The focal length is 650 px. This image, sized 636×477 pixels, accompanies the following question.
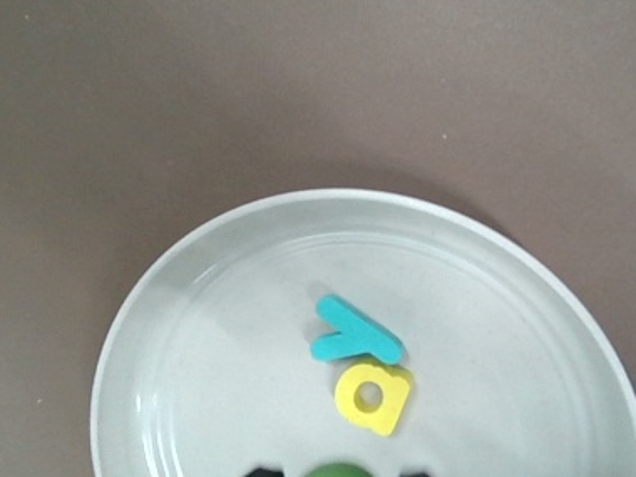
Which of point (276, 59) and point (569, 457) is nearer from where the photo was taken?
point (569, 457)

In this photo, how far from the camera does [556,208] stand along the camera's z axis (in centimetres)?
21.0

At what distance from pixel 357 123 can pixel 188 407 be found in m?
0.126

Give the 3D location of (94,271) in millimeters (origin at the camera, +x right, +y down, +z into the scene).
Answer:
(-88, 14, 269)

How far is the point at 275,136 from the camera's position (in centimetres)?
23.7

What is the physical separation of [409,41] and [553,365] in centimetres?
11.9

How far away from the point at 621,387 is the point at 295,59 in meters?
0.154

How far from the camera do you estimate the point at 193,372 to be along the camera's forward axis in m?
0.251

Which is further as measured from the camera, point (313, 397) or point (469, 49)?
point (313, 397)

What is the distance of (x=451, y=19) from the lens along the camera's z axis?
213mm

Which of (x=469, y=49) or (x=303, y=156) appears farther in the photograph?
(x=303, y=156)

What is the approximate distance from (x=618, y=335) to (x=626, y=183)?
0.169ft

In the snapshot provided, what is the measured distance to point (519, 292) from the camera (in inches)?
8.00

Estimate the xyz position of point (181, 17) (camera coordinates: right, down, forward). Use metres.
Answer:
(-0.048, -0.079, 0.242)

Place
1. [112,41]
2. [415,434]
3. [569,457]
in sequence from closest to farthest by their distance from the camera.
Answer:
[569,457] < [415,434] < [112,41]

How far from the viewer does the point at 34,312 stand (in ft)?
0.921

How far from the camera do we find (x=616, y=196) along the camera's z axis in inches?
8.02

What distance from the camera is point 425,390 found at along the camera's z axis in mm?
226

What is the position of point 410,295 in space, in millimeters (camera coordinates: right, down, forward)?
(32, 20, 222)

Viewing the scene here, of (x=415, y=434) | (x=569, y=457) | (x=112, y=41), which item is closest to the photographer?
(x=569, y=457)

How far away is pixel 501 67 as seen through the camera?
0.688 feet

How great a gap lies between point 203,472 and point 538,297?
5.86 inches
